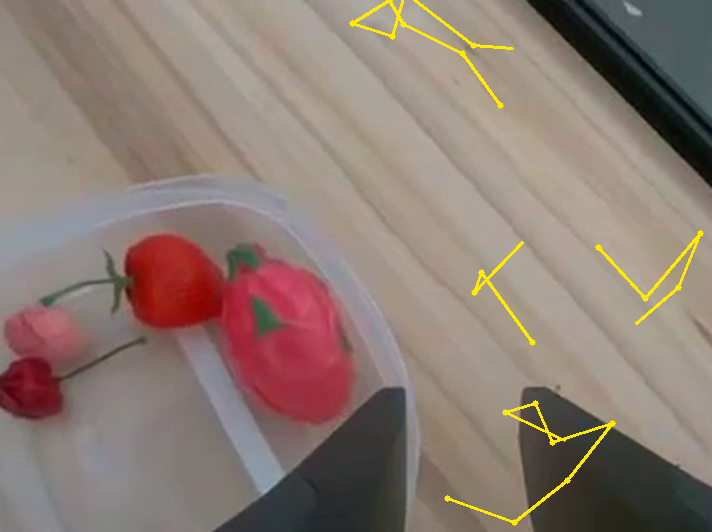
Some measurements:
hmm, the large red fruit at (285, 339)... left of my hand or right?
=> left
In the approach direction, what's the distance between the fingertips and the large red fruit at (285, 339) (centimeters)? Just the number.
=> 12.7
